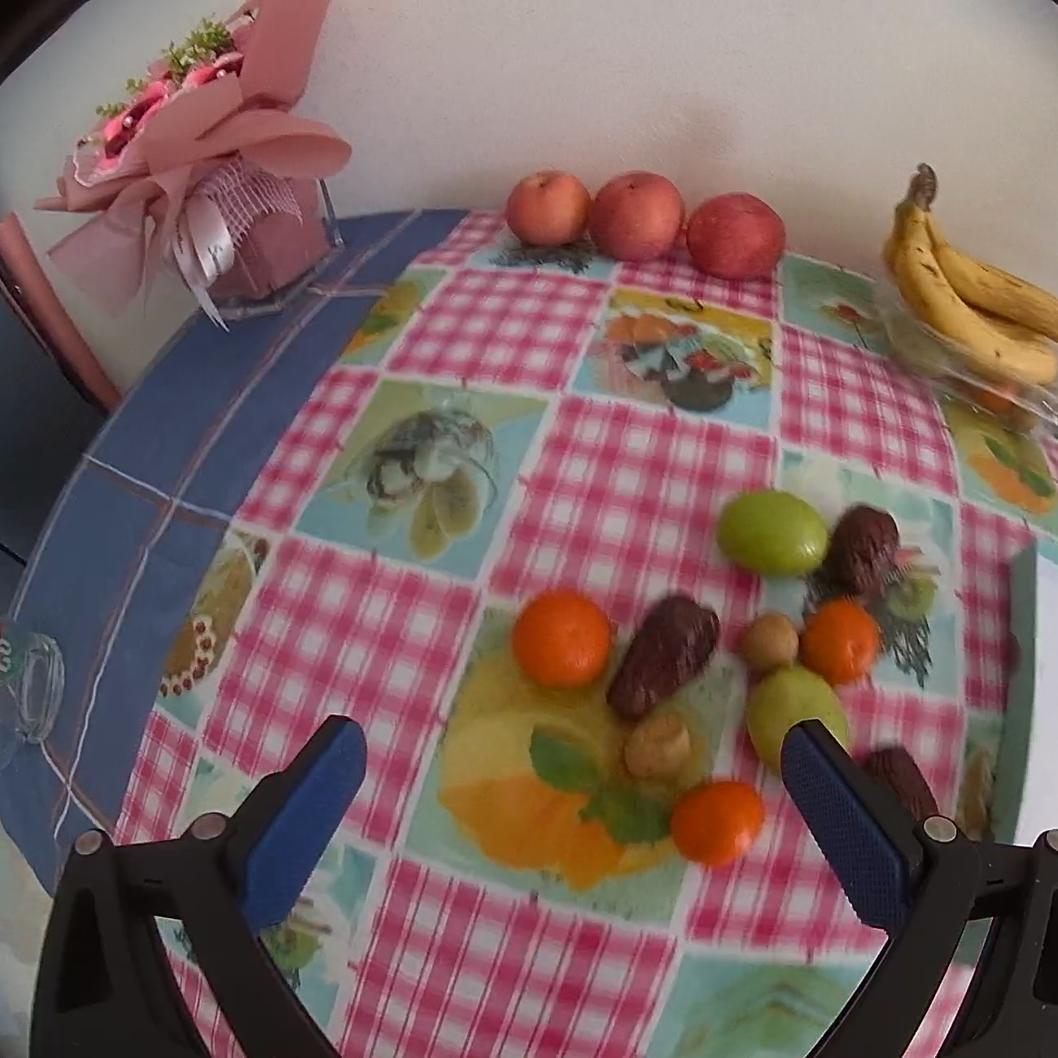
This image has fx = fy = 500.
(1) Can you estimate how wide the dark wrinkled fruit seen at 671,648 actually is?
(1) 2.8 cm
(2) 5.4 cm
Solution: 1
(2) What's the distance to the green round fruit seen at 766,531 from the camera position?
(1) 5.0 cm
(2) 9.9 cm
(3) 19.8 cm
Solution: 3
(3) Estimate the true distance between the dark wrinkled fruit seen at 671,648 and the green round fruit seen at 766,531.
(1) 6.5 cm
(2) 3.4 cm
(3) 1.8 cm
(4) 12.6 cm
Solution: 1
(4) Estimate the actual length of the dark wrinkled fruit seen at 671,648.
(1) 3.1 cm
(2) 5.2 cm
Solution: 2
